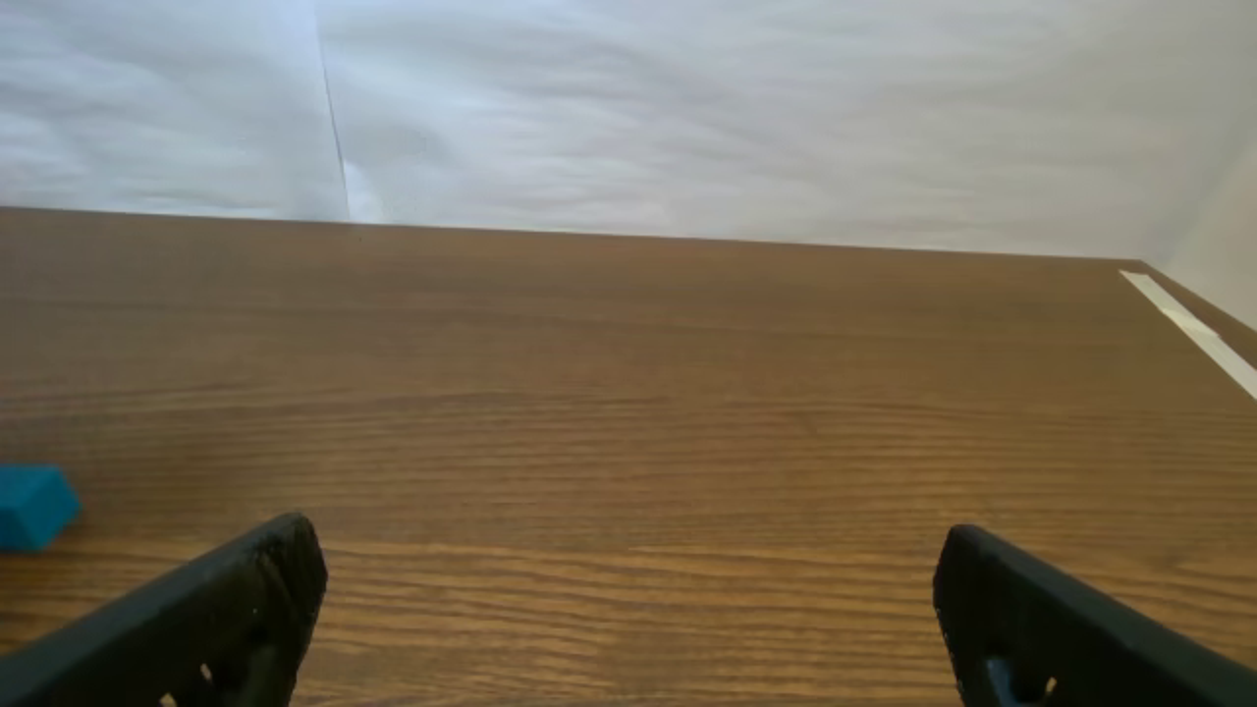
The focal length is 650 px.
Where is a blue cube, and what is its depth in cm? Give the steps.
Position in the image: (36, 497)
Edges: (39, 466), (39, 548)
Size in the image = 548 - 466 = 82 px
Real size ~ 3.7 cm
Distance from the camera = focal length * real size / size in the image = 650 * 3.7 / 82 = 29.3 cm
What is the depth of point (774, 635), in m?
0.276
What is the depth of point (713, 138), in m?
0.569
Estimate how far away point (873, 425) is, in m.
0.401
